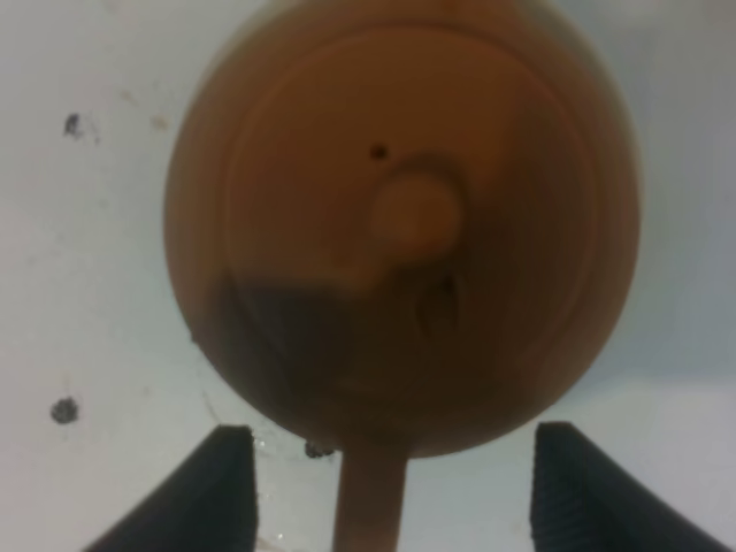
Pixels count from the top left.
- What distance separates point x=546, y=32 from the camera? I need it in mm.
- Point x=546, y=32 sits about 164 millimetres away.
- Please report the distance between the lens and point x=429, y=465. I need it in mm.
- Roughly 181 millimetres.
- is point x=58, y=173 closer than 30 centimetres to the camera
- yes
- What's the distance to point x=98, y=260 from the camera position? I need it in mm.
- I'd estimate 173 millimetres.
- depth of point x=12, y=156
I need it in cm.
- Looks like 17.0 centimetres.
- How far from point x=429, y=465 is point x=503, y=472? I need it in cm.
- Around 1.9 centimetres, point to point.
